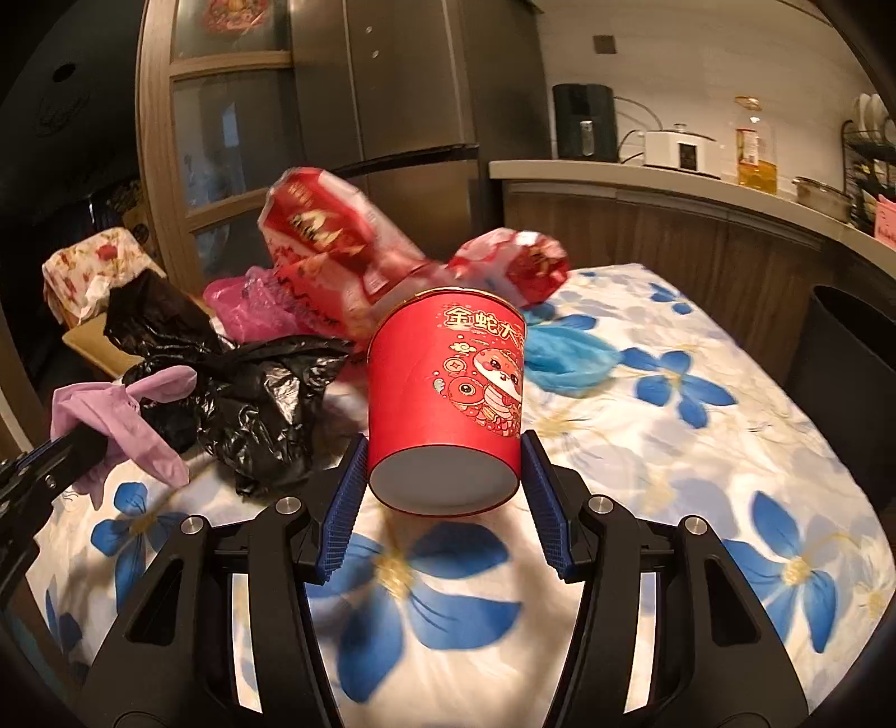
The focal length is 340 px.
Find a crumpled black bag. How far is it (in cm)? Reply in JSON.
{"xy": [264, 404], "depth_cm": 15.0}
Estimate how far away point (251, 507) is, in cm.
14.7
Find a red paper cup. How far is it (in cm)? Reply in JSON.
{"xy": [448, 381], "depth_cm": 11.0}
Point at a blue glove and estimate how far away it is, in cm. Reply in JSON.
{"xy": [566, 359], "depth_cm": 21.2}
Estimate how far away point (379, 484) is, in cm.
10.6
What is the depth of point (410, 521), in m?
0.15
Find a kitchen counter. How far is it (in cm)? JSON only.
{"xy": [672, 180], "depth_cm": 57.1}
